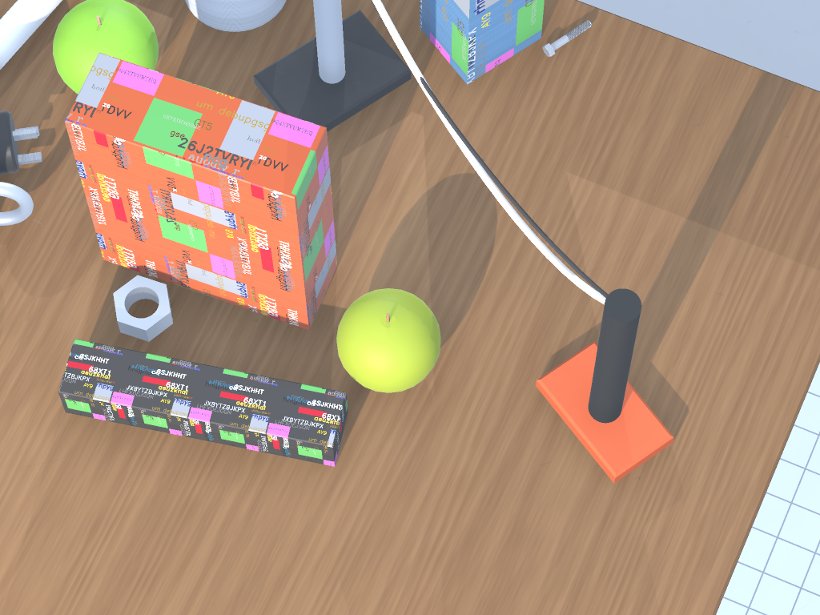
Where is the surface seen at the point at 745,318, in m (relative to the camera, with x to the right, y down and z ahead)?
(0.243, 0.008, 1.749)

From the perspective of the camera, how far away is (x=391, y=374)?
1678mm

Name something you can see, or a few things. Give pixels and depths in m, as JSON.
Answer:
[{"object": "box", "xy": [204, 402], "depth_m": 1.682}]

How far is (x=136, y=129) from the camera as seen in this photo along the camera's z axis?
157.7 centimetres

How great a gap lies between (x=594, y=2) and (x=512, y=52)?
73.5cm

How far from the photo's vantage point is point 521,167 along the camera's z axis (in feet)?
5.908

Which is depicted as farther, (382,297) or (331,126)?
(331,126)

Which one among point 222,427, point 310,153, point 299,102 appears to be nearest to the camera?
point 310,153

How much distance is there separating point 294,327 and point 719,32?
2.950 feet

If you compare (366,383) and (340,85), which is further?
(340,85)

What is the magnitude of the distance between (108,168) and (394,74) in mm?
284

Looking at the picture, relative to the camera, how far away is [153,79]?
1.593 m

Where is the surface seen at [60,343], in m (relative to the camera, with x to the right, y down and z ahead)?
(-0.252, 0.026, 1.744)

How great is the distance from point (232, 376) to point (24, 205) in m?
0.199

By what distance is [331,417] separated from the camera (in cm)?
167.7

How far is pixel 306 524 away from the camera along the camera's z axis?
1686 mm

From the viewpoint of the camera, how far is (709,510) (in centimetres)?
168.8

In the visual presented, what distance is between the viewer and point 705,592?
1.663 m
